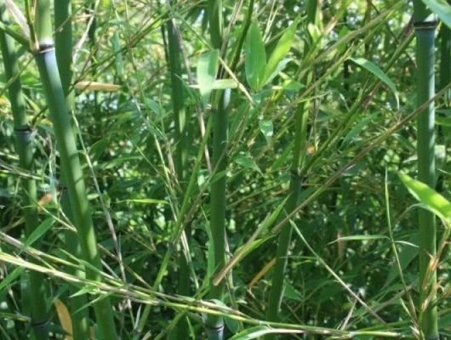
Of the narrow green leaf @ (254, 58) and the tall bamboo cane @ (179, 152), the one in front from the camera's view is the narrow green leaf.
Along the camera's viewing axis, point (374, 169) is 2.75m out.
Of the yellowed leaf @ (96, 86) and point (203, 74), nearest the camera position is point (203, 74).
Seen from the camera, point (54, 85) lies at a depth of 1.85m.
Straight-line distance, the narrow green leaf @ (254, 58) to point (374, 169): 1.09m.
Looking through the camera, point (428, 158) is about 1.83m away.
